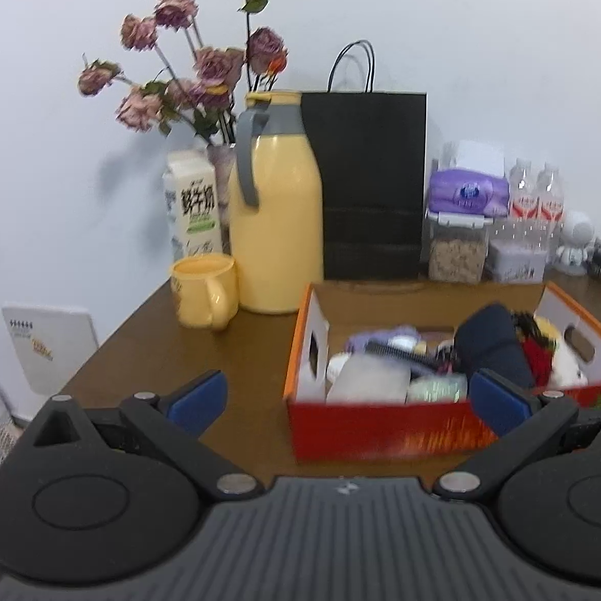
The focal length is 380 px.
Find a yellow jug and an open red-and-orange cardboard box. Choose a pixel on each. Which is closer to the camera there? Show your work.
Yellow jug: pixel (275, 213), depth ≈ 49.7 cm
Open red-and-orange cardboard box: pixel (383, 430), depth ≈ 27.2 cm
Depths: 27.2 < 49.7
Answer: open red-and-orange cardboard box
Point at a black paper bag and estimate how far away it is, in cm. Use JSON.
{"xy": [373, 182], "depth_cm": 62.6}
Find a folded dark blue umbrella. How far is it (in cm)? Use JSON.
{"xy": [495, 346], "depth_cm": 33.2}
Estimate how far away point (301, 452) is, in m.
0.28
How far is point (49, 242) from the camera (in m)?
0.78
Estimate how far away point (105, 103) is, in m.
0.66
